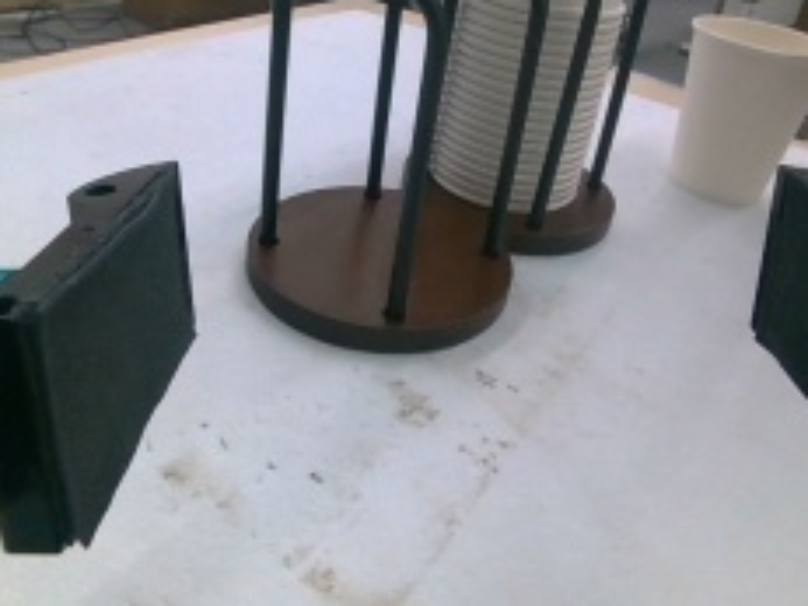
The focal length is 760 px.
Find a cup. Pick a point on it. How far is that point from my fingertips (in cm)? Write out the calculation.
Where the fingertips would meet: at (470, 250), depth ≈ 11.4 cm
Cup: at (757, 64), depth ≈ 38.8 cm
Forward = object depth - fingertip depth = 38.8 - 11.4 = 27.4 cm
Right of the fingertips ≈ 17.0 cm
Down from the fingertips ≈ -7.7 cm
Straight-line distance = sqrt(forward^2 + right^2 + down^2) = sqrt(27.4^2 + 17.0^2 + (-7.7)^2) = 33.2 cm
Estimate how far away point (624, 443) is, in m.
0.247
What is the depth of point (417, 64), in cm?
58.6
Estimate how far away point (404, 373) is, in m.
0.263
